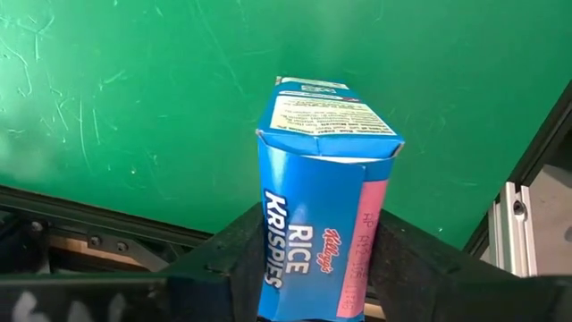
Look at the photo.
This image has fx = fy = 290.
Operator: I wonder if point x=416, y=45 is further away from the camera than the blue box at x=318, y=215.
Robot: yep
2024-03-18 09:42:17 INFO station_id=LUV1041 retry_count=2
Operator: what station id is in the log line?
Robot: LUV1041
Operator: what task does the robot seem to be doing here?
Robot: Picking up or placing a cereal box
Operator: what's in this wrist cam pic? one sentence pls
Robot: A dark gripper is at a blue Kellogg's Rice Krispies box over a scratched green surface, with some metal framing at the edges.
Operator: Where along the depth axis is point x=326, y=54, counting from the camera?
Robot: about 0.187 m
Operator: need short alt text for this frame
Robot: Gripper fingers around a small Rice Krispies cereal box above a green surface.
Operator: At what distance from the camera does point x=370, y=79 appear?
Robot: about 0.194 m
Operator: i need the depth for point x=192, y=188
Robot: about 0.228 m
